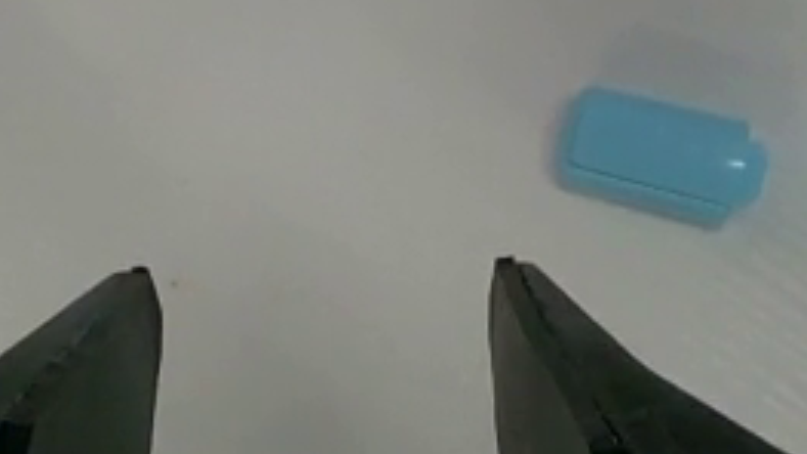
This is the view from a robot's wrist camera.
Give your best guess for how wide the blue marker near (648, 154) is. (in cm) Leave out the unit.
2.3
Roughly how long would you say the blue marker near (648, 154) is? (in cm) Leave out the unit.
4.4
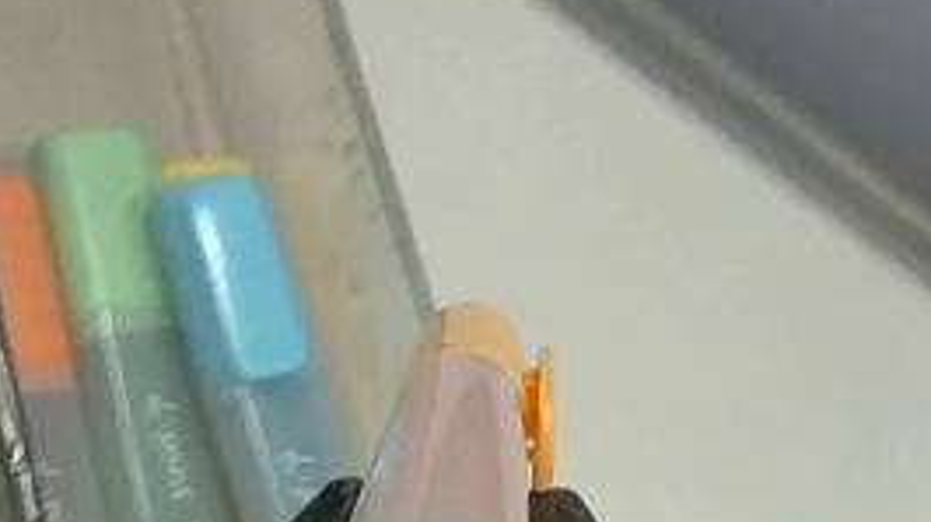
Give your best guess for how wide the matching pale green cap near (96, 176) is. (in cm) Leave out the unit.
1.8
